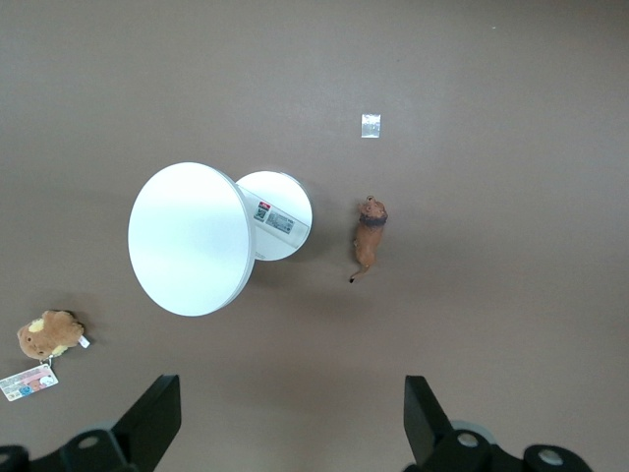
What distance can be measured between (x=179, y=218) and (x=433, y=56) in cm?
38.7

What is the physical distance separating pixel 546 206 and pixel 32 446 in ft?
2.84

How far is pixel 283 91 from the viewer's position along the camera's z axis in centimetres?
49.2

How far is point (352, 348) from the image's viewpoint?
22.26 inches

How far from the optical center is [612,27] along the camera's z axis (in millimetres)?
473

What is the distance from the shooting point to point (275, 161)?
0.51m

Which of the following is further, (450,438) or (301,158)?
(301,158)

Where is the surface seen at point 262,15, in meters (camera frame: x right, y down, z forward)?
(-0.069, -0.282, 0.474)

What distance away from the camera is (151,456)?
0.13m

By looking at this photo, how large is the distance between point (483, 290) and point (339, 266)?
8.25 inches

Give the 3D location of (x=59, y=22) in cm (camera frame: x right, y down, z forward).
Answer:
(-32.7, -27.6, 47.9)

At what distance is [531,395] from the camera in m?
0.58

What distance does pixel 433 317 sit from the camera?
55.4 centimetres

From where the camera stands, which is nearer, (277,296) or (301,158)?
(301,158)

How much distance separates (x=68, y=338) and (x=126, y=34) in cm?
42.5

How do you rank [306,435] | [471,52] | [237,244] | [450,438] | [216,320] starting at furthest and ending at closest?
1. [306,435]
2. [216,320]
3. [471,52]
4. [237,244]
5. [450,438]

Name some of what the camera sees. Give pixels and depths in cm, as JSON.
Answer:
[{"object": "brown plush", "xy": [45, 334], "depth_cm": 53.5}, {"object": "lion statue", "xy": [369, 236], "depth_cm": 47.3}]

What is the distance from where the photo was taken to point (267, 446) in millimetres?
602
